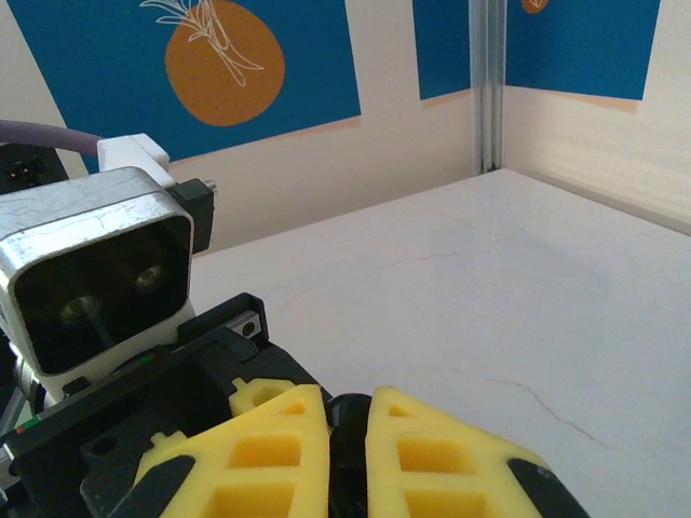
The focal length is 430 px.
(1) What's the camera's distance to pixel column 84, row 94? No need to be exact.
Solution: 54 cm
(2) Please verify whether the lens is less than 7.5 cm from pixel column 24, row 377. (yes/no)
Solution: no
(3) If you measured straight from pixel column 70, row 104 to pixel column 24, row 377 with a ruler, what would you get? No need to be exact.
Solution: 51 cm
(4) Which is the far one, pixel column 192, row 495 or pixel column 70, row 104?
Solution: pixel column 70, row 104
